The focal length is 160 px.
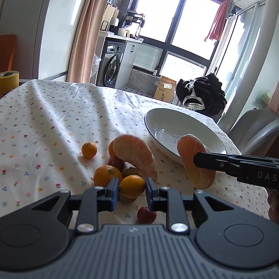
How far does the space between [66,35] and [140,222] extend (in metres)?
1.139

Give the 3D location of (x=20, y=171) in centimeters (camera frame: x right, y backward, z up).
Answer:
(-16.8, -17.6, -4.5)

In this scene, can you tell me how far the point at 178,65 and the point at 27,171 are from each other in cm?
286.7

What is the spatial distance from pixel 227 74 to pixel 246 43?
1.509ft

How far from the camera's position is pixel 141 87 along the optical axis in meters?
2.780

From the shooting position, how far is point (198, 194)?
8.7 cm

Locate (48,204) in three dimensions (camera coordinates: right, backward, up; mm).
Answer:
(-52, -75, -37)

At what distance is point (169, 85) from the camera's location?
2.401 m

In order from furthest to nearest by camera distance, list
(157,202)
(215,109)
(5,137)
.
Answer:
(215,109) > (5,137) > (157,202)

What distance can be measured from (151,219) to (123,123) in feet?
0.760

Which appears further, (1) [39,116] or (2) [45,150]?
(1) [39,116]

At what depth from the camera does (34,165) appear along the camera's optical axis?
0.638 ft

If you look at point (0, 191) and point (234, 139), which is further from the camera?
point (234, 139)

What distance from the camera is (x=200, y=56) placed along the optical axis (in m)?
2.334

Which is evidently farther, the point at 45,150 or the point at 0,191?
the point at 45,150

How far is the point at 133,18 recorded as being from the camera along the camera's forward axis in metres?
2.157

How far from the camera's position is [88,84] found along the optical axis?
1.613 ft

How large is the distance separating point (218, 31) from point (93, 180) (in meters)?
2.188

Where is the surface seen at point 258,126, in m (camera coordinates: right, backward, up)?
(0.894, -0.946, 0.102)

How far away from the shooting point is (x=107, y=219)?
6.71 inches

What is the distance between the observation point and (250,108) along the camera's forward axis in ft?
3.731

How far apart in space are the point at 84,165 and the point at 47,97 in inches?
9.93

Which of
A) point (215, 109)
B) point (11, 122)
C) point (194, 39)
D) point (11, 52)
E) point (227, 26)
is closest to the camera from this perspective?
point (11, 122)
